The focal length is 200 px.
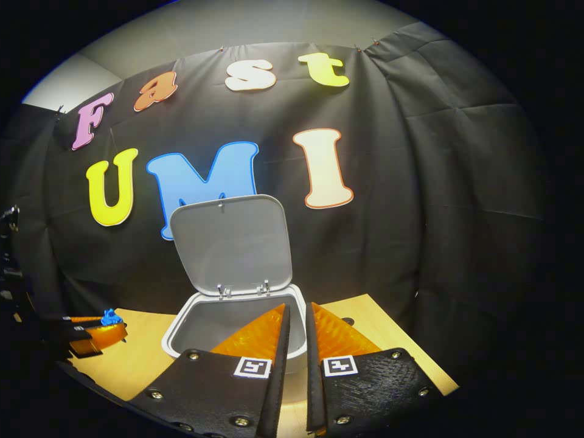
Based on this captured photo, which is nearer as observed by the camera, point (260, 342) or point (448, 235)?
point (260, 342)

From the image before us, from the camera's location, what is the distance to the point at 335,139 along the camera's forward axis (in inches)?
23.51

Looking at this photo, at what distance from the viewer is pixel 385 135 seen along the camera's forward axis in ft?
2.02

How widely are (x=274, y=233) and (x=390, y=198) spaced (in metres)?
0.52

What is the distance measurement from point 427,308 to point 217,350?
887 mm

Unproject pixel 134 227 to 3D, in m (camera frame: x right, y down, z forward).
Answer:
(-0.559, 0.030, 0.522)

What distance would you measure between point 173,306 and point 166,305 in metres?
0.03

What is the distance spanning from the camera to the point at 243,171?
22.11 inches

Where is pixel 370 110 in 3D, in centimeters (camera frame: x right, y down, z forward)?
(29.7, -48.2, 60.2)

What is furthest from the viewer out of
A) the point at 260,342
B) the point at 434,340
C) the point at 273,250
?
the point at 434,340

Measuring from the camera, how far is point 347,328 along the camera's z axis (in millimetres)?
94

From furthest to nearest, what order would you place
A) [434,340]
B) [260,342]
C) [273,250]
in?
[434,340]
[273,250]
[260,342]

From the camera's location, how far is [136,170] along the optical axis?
50.5 cm

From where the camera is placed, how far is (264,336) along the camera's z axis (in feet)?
0.30

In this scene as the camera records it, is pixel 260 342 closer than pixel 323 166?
Yes

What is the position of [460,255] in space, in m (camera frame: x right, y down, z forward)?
(0.592, 0.142, 0.484)

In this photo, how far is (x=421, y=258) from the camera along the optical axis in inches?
25.65

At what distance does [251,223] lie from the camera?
0.30m

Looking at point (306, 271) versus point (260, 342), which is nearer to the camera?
point (260, 342)

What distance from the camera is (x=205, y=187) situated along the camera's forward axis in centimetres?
54.8

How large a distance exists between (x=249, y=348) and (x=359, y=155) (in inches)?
26.74

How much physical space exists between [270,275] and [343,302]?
18.47 inches

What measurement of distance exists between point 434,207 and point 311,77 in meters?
0.73
